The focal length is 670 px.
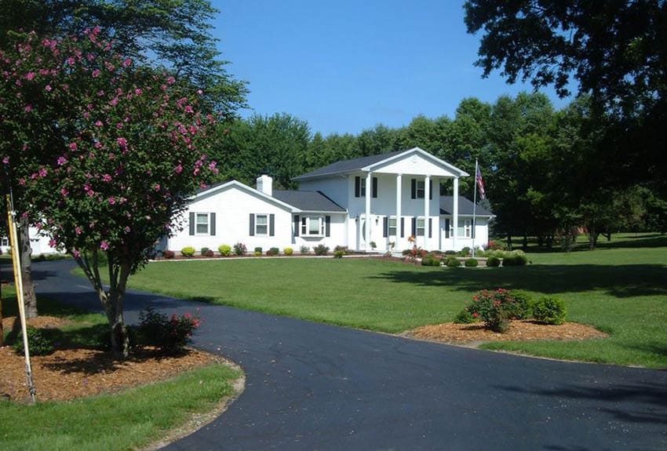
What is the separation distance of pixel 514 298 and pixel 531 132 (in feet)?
187

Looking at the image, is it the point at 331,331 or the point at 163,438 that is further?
the point at 331,331

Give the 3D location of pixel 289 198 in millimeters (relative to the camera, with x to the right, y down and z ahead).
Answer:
(-3118, -1932, 46969)

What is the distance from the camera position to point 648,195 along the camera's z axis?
5762 centimetres

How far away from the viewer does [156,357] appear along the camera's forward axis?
10.9m

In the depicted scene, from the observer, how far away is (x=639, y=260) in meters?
38.4

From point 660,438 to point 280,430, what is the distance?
3687 millimetres

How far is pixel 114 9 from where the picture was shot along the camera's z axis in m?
15.2

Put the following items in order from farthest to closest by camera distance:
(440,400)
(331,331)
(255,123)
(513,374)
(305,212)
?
1. (255,123)
2. (305,212)
3. (331,331)
4. (513,374)
5. (440,400)

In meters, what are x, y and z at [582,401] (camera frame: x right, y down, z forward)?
(2.94, 2.07, 7.88)

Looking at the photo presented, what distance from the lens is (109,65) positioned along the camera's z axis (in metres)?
9.73

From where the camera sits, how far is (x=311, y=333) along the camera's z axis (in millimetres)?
13266

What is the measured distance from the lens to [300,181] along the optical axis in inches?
2181

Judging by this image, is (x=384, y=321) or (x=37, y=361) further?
(x=384, y=321)

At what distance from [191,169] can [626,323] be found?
1018cm

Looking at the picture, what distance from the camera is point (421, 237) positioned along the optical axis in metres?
49.2

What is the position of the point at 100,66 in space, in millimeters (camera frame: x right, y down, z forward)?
(-3498, -2395, 10039)

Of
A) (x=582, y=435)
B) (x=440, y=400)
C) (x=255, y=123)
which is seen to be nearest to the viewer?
(x=582, y=435)

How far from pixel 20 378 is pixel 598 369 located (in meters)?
8.34

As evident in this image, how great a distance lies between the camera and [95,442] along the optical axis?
6355mm

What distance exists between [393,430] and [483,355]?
466 cm

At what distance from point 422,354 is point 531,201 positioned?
162ft
